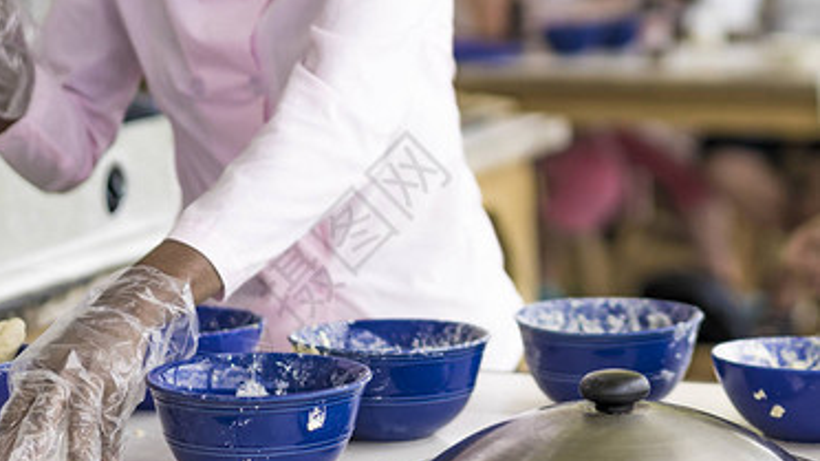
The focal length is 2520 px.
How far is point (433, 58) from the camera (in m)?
2.253
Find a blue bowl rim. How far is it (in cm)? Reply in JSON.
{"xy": [259, 398], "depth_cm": 168.7}
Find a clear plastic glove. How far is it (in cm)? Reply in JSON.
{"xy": [87, 384], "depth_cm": 173.7}
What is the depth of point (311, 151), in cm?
199.3
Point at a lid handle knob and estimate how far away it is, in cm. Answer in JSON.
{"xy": [613, 389], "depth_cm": 167.3}
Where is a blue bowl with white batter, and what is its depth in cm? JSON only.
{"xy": [259, 417], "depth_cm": 168.7}
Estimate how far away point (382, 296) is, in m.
2.285
